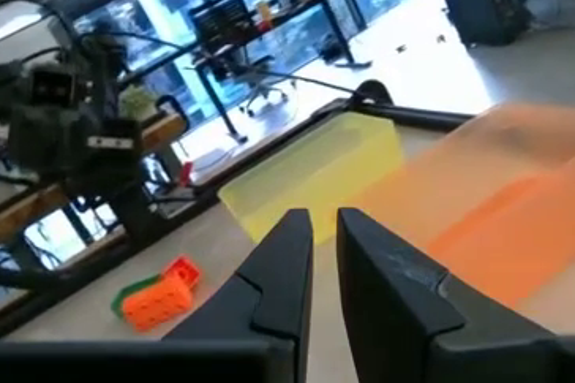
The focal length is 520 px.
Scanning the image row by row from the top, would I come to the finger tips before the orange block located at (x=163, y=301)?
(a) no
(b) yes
b
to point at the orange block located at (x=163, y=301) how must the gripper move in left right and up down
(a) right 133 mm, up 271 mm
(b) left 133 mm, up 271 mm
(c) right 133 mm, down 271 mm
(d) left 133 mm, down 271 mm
d
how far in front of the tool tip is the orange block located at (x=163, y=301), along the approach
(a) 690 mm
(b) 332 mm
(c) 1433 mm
b
